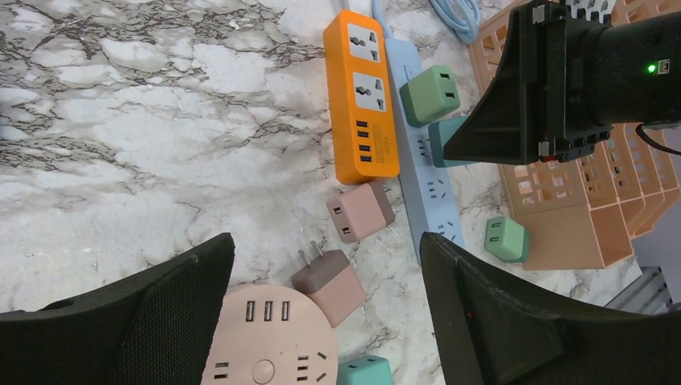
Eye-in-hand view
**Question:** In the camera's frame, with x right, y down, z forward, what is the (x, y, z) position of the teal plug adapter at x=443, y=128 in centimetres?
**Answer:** [8.7, -5.9, 30.3]

